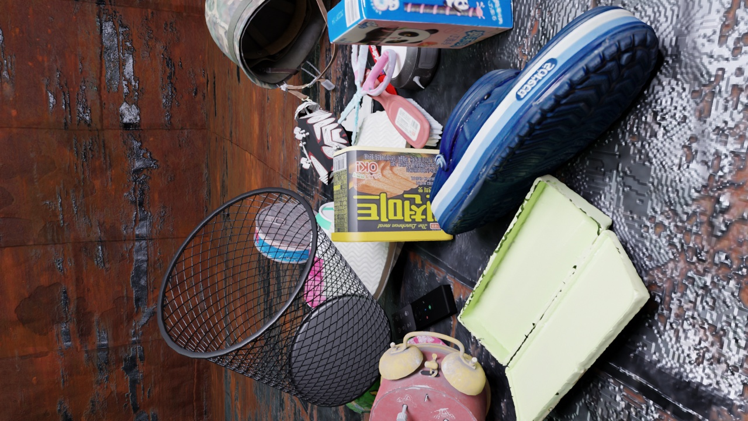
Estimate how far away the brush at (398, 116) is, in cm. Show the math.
Edge pixels: (383, 92), (436, 145)
Physical span across the view ≈ 9.4 cm
Span in the image = √((436 - 383)² + (145 - 92)²) = 75 px
Focal length ≈ 540 px
Depth = focal length · physical span / span in the image = 540 · 9.4 / 75 = 67.7 cm
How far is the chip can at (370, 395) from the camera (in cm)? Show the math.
Edge pixels: (350, 409), (433, 336)
Physical span across the view ≈ 14.3 cm
Span in the image = √((433 - 350)² + (409 - 336)²) = 111 px
Depth = focal length · physical span / span in the image = 540 · 14.3 / 111 = 69.6 cm
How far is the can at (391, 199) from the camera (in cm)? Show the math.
Edge pixels: (331, 237), (452, 237)
Physical span across the view ≈ 13.7 cm
Span in the image = 452 - 331 = 121 px
Depth = focal length · physical span / span in the image = 540 · 13.7 / 121 = 61.1 cm
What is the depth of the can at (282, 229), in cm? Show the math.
Edge pixels: (282, 202), (282, 263)
Physical span across the view ≈ 11.2 cm
Span in the image = 263 - 202 = 61 px
Depth = focal length · physical span / span in the image = 540 · 11.2 / 61 = 99.1 cm
